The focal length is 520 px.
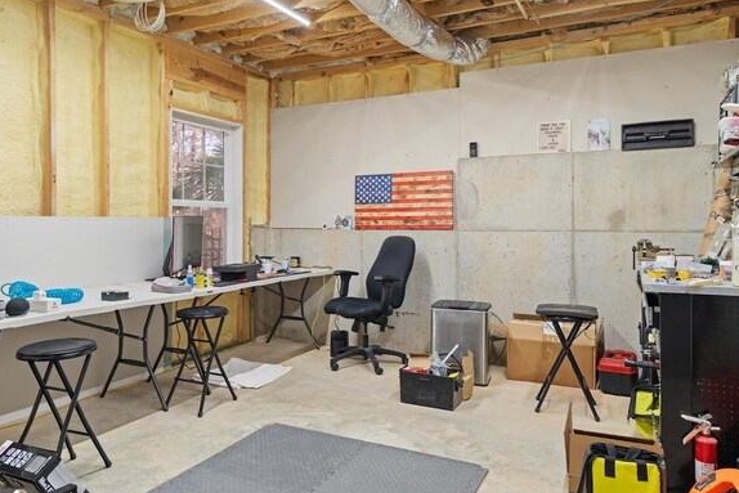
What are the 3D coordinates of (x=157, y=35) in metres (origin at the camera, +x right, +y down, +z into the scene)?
(-1.82, -1.82, 4.48)

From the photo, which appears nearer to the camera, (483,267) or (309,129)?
(483,267)

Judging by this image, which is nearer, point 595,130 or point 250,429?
point 250,429

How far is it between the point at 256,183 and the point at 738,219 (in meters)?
4.53

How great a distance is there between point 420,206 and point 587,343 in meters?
1.96

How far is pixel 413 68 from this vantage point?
5327 mm

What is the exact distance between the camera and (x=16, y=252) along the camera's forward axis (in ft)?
11.1

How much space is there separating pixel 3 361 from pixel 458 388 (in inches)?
120

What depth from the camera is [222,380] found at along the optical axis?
4261mm

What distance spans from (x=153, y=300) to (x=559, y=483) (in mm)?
2555

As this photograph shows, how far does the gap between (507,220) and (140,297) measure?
3.13 metres

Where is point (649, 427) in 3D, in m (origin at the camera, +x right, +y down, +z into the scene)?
(1.54, 1.00, 2.91)

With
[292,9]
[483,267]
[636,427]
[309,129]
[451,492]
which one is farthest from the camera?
[309,129]

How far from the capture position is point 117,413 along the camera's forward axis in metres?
3.55

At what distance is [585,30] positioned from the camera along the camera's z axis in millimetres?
4528

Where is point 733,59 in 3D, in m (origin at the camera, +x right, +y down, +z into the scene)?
(2.83, -1.45, 4.09)

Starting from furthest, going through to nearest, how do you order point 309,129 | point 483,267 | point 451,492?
point 309,129
point 483,267
point 451,492

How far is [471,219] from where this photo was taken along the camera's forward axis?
193 inches

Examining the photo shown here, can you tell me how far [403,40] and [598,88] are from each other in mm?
1767

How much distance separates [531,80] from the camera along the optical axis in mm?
4711

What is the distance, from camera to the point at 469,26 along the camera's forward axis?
4474 mm

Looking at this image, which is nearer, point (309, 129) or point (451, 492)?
point (451, 492)

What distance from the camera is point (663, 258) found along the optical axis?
3.27 m
